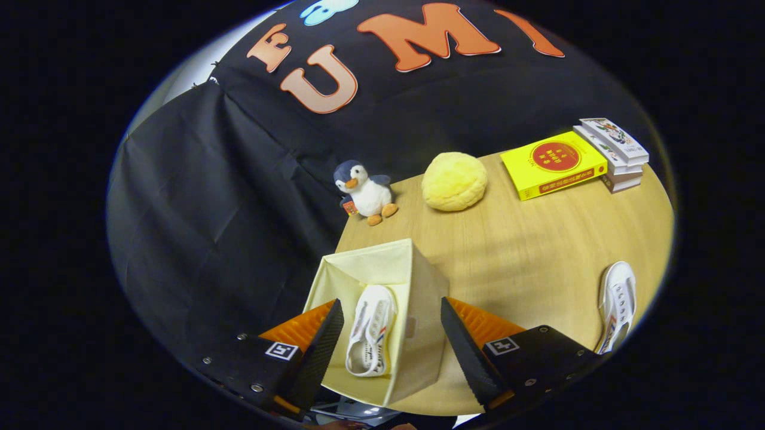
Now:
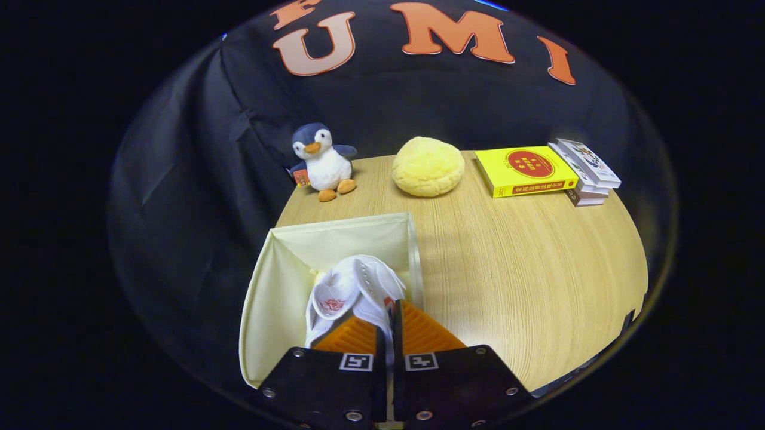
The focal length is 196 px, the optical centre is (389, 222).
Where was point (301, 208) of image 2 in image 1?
[355, 233]
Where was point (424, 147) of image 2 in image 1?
[442, 166]
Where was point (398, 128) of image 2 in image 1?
[427, 145]
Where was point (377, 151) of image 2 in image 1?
[414, 171]
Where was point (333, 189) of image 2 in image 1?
[378, 214]
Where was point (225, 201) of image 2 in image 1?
[292, 231]
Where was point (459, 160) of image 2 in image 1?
[478, 171]
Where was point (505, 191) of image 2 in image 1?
[531, 192]
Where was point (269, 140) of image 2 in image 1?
[319, 175]
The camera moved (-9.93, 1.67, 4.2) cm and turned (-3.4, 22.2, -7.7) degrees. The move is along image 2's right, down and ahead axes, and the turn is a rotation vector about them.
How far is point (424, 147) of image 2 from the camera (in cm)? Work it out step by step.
Same point in image 1: (442, 166)
Lens distortion: too large to triangulate
Estimated depth: about 39.5 cm
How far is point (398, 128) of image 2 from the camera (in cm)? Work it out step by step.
Same point in image 1: (427, 145)
Lens distortion: too large to triangulate
Estimated depth: about 59.4 cm
